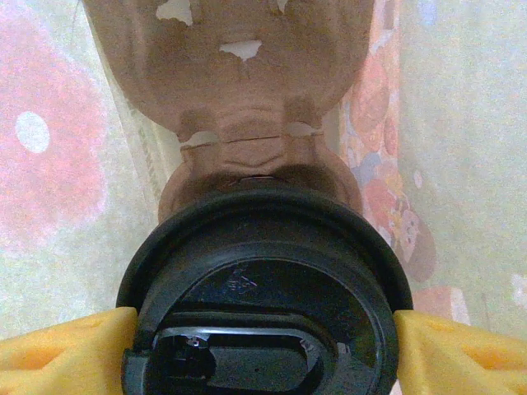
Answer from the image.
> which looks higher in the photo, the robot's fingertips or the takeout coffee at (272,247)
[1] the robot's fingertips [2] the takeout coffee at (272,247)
2
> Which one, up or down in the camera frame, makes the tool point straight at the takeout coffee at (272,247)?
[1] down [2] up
2
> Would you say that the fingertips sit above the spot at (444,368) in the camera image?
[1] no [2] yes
2
